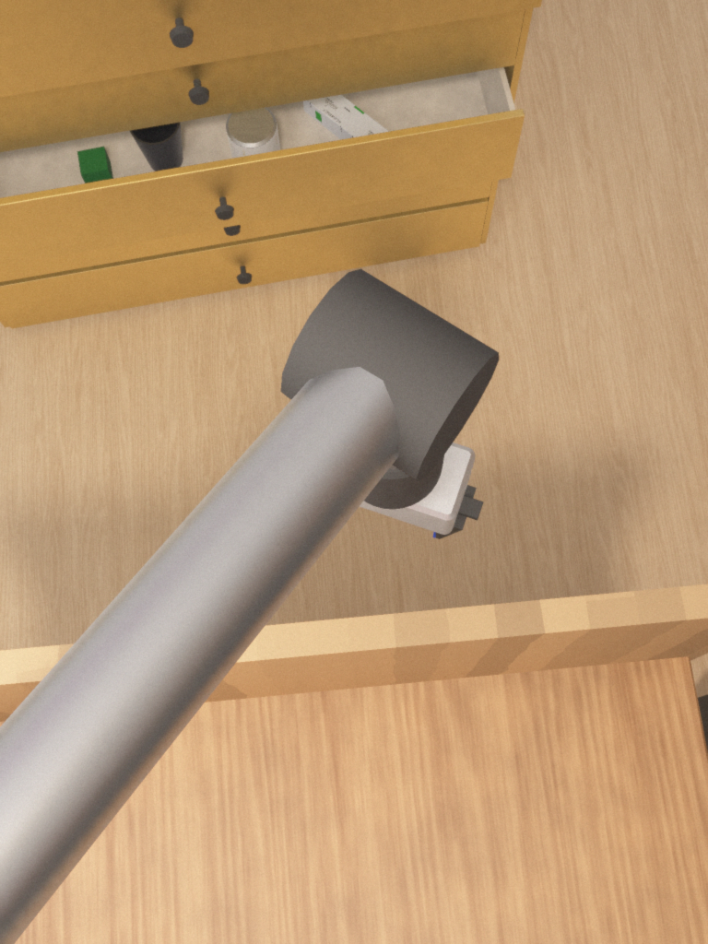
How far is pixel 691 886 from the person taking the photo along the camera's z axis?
2.546 ft

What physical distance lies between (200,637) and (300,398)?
0.113m

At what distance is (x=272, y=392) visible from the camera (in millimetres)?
1897

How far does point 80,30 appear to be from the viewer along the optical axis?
3.931 ft

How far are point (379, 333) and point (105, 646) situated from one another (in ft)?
0.555

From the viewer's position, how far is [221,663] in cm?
38.5

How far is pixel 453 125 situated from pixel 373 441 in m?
1.147

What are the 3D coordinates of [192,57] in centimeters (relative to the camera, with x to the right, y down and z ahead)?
(-19.5, -50.1, 127.3)

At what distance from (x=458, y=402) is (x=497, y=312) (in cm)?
153.9

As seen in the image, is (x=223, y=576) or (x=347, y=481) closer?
(x=223, y=576)

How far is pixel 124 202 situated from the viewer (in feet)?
4.891

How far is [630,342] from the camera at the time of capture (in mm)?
1913

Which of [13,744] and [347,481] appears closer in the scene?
[13,744]

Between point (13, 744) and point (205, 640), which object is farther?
point (205, 640)

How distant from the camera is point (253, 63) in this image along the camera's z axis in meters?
1.375

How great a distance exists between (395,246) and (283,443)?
1.541 metres

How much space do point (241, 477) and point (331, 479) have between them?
3.5 centimetres

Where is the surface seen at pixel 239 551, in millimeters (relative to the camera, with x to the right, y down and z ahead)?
(-43, 30, 391)

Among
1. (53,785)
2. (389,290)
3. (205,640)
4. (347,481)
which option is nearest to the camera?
(53,785)

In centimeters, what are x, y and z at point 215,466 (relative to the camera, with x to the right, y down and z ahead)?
(-24.5, -1.1, 185.7)

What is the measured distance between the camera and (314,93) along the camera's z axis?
1.456 metres

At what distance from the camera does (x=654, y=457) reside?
1848mm

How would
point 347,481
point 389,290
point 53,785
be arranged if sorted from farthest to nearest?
point 389,290 → point 347,481 → point 53,785
